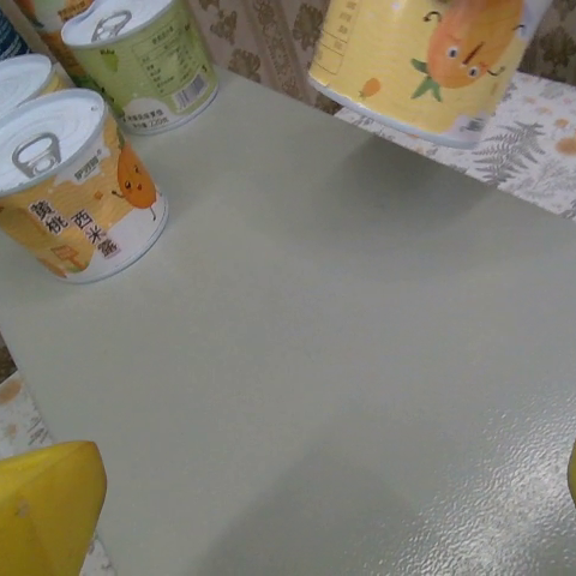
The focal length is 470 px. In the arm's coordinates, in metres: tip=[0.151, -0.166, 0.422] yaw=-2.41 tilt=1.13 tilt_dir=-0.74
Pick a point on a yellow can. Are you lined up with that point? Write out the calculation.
Yellow can: pixel (425, 66)
Going straight down, the gripper lands at: (379, 525)
Offset right in the image: about 0.036 m
Offset up in the image: about 0.124 m
Image right, in the arm's axes = (cos(yaw), sin(yaw)) = (cos(-2.41), sin(-2.41)) = (-0.744, -0.668)
Image up, in the arm's axes = (-sin(yaw), cos(yaw)) = (0.668, -0.744)
Move = offset right * image right + offset up * image up = 0.036 * (-0.744, -0.668) + 0.124 * (0.668, -0.744) = (0.056, -0.116) m
New position = tip + move = (0.151, -0.166) + (0.056, -0.116) = (0.207, -0.282) m
Distance to move = sqrt(0.056^2 + (-0.116)^2) = 0.129 m
Lined up (within 0.02 m)? 0.129 >= 0.02, so no
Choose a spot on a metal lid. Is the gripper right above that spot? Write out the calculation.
Metal lid: pixel (19, 150)
Going straight down, the gripper lands at: (379, 525)
Offset right in the image: about -0.143 m
Offset up in the image: about 0.149 m
Image right, in the arm's axes = (cos(yaw), sin(yaw)) = (cos(-2.41), sin(-2.41)) = (-0.744, -0.668)
Image up, in the arm's axes = (-sin(yaw), cos(yaw)) = (0.668, -0.744)
Move = offset right * image right + offset up * image up = -0.143 * (-0.744, -0.668) + 0.149 * (0.668, -0.744) = (0.206, -0.015) m
New position = tip + move = (0.151, -0.166) + (0.206, -0.015) = (0.357, -0.181) m
Distance to move = sqrt(0.206^2 + (-0.015)^2) = 0.207 m
Lined up (within 0.02 m)? 0.207 >= 0.02, so no
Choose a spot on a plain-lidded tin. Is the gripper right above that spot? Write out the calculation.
Plain-lidded tin: pixel (54, 173)
Going straight down, the gripper lands at: (379, 525)
Offset right in the image: about -0.116 m
Offset up in the image: about 0.125 m
Image right, in the arm's axes = (cos(yaw), sin(yaw)) = (cos(-2.41), sin(-2.41)) = (-0.744, -0.668)
Image up, in the arm's axes = (-sin(yaw), cos(yaw)) = (0.668, -0.744)
Move = offset right * image right + offset up * image up = -0.116 * (-0.744, -0.668) + 0.125 * (0.668, -0.744) = (0.170, -0.016) m
New position = tip + move = (0.151, -0.166) + (0.170, -0.016) = (0.321, -0.182) m
Distance to move = sqrt(0.170^2 + (-0.016)^2) = 0.171 m
Lined up (within 0.02 m)? 0.171 >= 0.02, so no
